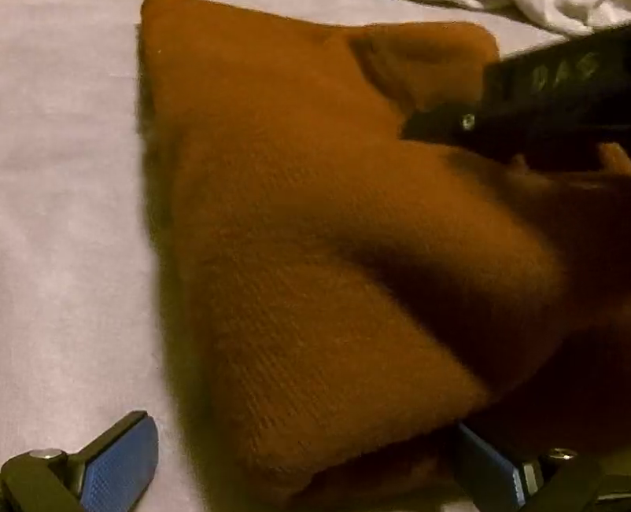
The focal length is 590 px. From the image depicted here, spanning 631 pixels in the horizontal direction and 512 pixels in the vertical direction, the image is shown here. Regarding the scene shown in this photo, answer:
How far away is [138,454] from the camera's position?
0.410 feet

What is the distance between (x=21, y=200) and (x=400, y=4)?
0.38m

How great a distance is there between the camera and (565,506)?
0.08 m

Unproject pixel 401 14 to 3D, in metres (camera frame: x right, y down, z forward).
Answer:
(0.071, -0.199, 0.456)

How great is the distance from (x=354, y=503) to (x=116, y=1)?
0.32 meters

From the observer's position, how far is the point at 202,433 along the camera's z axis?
0.499ft

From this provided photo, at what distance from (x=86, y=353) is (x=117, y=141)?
0.11 m

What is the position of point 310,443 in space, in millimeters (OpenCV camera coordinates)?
(-1, 36, 111)

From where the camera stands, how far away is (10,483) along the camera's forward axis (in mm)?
82

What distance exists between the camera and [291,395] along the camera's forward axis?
0.11 m

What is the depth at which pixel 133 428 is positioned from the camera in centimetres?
12.2

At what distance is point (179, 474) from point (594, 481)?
100 mm

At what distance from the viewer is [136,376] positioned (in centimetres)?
15.9

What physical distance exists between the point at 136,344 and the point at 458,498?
0.10m

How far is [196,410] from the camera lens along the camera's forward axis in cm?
15.7

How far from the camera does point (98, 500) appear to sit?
0.10 m

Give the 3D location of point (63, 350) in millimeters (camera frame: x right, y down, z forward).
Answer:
(-72, 27, 158)

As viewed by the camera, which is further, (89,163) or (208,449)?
(89,163)

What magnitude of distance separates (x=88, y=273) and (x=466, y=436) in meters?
0.12
